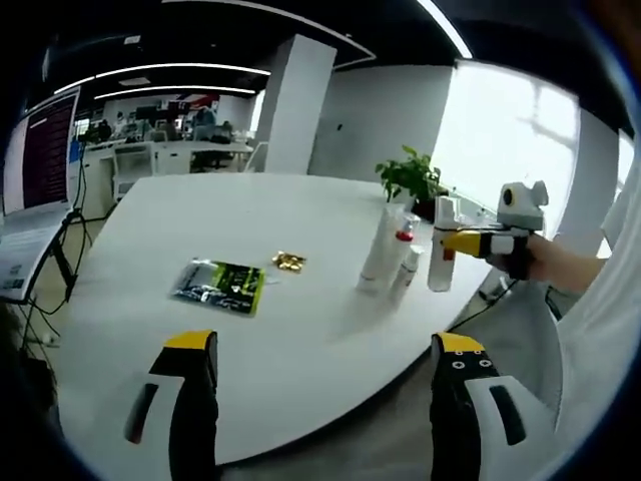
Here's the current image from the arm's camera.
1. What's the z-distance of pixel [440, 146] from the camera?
~2168mm
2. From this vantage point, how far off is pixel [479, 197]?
~1921mm
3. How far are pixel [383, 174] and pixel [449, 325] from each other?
~989mm
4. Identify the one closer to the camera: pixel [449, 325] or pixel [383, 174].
pixel [449, 325]
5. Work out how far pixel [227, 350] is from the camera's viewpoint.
~238mm
